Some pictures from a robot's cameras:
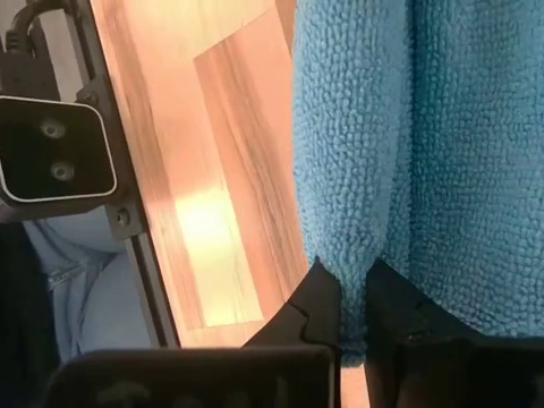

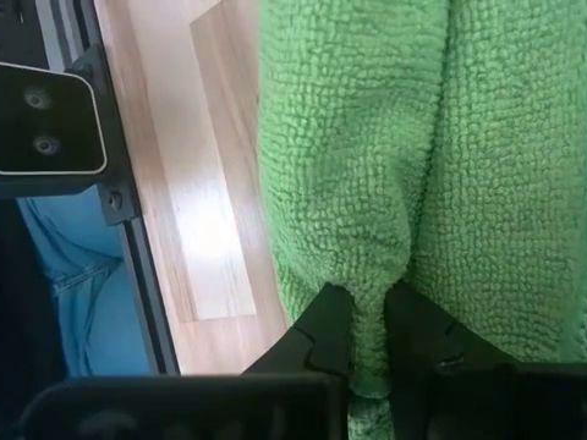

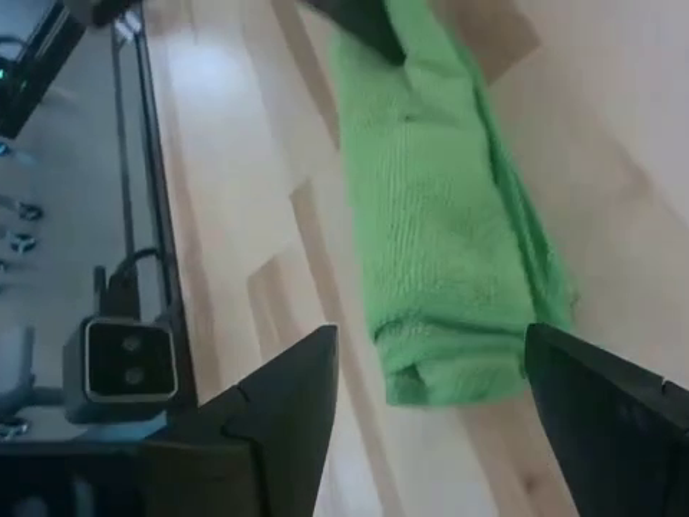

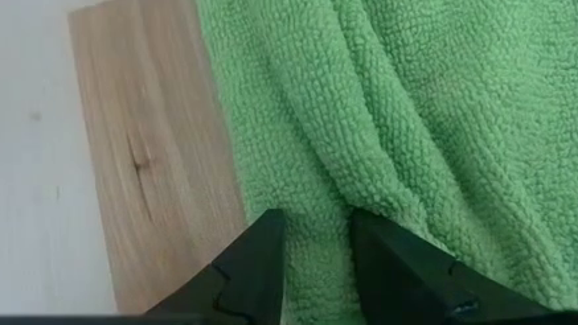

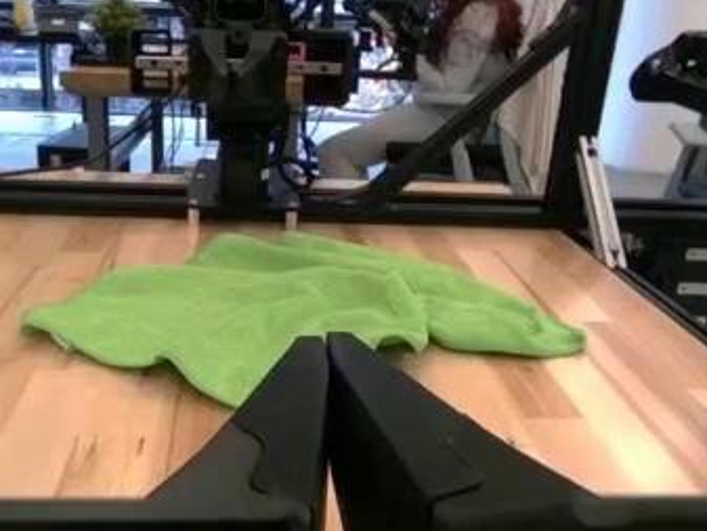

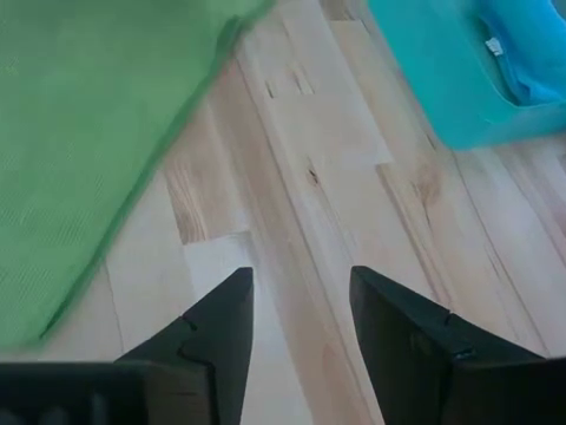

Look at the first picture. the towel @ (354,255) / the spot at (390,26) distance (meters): 0.058
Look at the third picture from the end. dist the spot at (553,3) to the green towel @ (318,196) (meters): 0.089
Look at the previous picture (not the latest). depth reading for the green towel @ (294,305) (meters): 0.525
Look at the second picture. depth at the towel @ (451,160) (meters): 0.094
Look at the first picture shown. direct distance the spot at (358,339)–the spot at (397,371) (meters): 0.021
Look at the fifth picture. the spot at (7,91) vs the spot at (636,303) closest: spot at (636,303)
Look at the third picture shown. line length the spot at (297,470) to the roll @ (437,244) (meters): 0.085
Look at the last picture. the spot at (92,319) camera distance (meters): 0.193
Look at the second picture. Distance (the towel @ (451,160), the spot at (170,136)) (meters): 0.118
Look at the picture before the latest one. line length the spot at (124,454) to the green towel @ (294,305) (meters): 0.196
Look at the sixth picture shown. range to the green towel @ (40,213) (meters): 0.206
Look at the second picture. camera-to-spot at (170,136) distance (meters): 0.168
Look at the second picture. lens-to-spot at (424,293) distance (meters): 0.098
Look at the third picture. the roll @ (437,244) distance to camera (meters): 0.142
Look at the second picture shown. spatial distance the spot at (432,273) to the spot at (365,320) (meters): 0.021
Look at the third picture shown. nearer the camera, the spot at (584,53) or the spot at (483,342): spot at (483,342)
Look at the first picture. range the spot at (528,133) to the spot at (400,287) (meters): 0.056
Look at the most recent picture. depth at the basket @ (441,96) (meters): 0.319
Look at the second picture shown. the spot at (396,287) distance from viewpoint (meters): 0.094
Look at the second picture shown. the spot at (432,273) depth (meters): 0.097
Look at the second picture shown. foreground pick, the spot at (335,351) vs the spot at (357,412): spot at (335,351)
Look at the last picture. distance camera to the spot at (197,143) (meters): 0.255
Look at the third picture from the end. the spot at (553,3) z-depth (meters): 0.123
